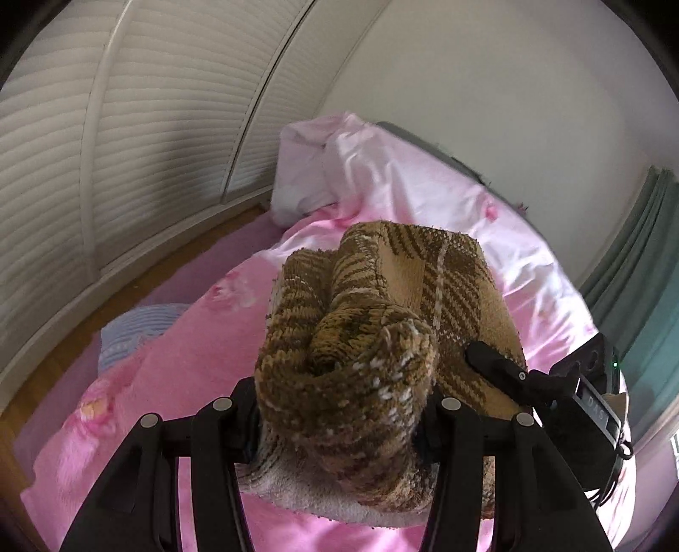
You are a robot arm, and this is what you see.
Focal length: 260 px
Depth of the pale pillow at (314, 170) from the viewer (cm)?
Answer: Approximately 48.8 centimeters.
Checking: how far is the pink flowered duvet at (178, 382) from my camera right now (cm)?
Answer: I'd say 17.7 centimeters.
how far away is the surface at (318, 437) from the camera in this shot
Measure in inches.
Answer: The camera is 2.5 inches from the surface at (318, 437).
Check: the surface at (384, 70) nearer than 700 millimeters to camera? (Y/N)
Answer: N
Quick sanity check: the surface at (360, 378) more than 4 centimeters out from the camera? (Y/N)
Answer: Y
